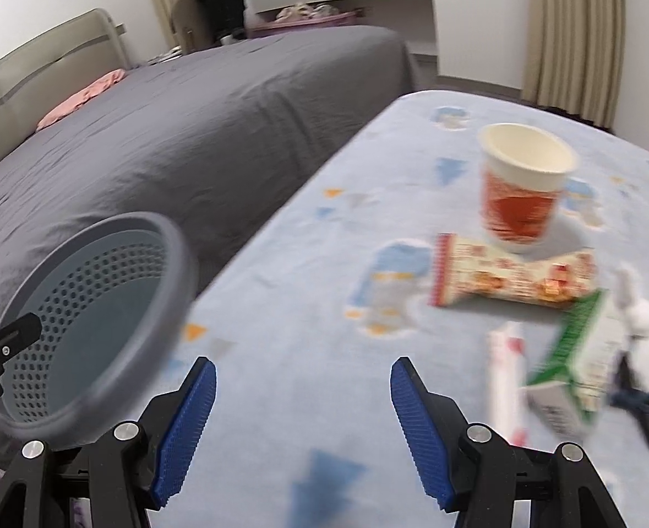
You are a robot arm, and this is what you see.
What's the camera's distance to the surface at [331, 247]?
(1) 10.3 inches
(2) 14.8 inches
(1) 10.3 inches
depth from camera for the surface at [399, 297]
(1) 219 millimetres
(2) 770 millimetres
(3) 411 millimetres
(1) 219 millimetres
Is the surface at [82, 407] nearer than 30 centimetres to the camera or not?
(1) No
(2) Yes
(2) Yes
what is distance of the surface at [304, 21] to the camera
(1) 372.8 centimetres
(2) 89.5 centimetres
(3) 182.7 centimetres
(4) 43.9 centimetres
(3) 182.7 centimetres
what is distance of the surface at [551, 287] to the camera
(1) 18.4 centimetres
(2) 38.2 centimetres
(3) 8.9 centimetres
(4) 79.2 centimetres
(1) 18.4 centimetres
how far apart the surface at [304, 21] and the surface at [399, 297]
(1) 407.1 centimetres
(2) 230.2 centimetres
(2) 230.2 centimetres
